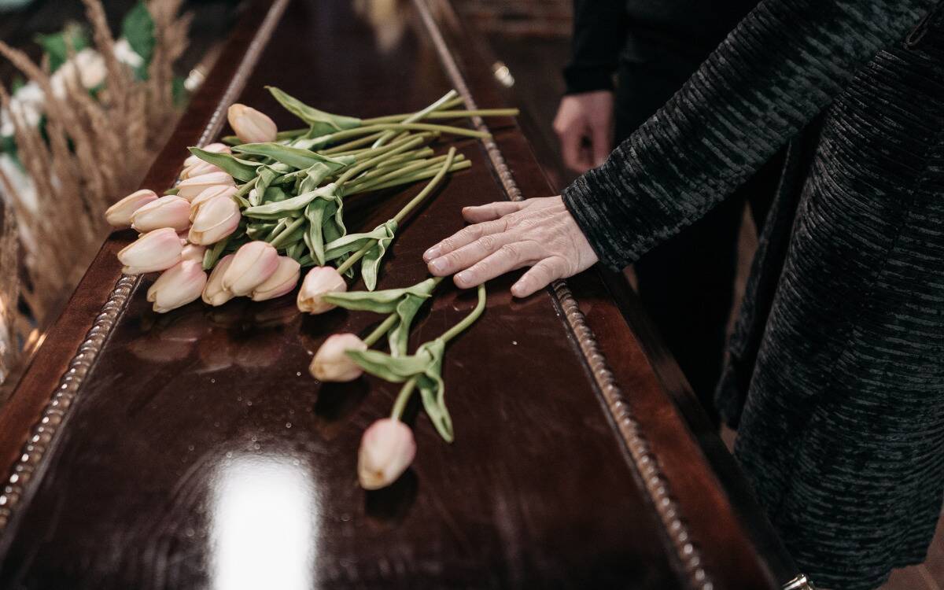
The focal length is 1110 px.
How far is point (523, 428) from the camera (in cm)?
84.6
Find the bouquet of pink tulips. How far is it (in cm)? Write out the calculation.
Position in the image: (284, 204)
Edges: (126, 266), (514, 110)
Apparent size = √((514 - 126)² + (266 - 110)²) = 418 px
True size ≈ 38.0 cm
Depth = focal length · true size / apparent size = 1110 · 38.0 / 418 = 100.9 cm
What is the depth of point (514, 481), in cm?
80.8
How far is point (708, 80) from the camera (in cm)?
94.2
